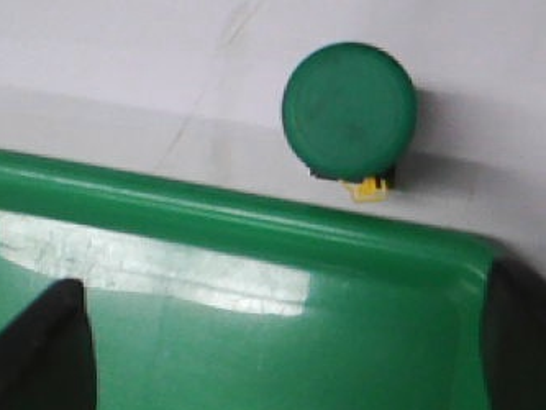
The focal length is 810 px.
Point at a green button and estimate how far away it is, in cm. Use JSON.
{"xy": [351, 104], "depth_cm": 22.4}
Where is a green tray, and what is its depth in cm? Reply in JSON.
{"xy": [289, 350], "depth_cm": 29.1}
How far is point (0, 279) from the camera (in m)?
0.308
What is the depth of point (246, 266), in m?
0.296
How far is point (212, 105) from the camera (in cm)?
30.7
